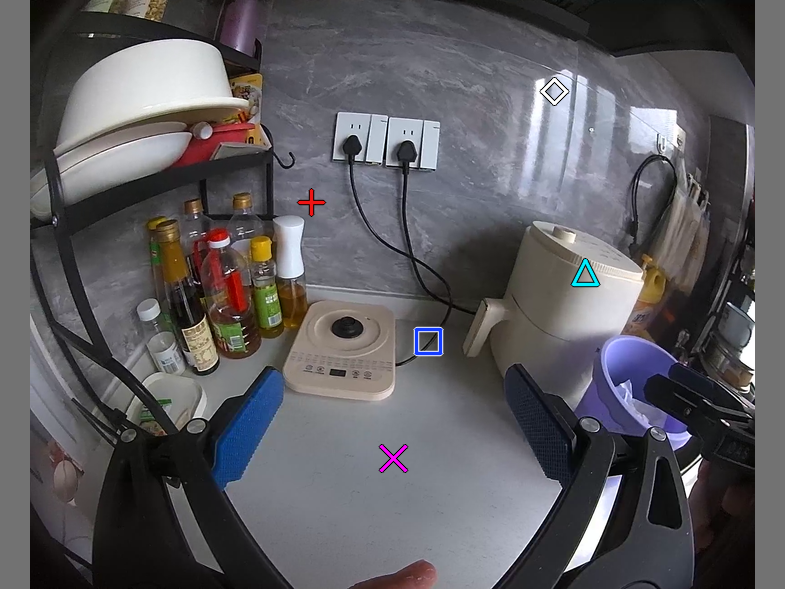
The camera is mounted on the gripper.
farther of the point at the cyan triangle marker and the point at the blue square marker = point at the blue square marker
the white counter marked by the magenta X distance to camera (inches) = 12.2
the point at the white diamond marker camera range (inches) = 13.8
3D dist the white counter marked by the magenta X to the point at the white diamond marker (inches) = 25.9
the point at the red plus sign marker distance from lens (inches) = 18.7
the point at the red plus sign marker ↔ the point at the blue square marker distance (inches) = 13.4
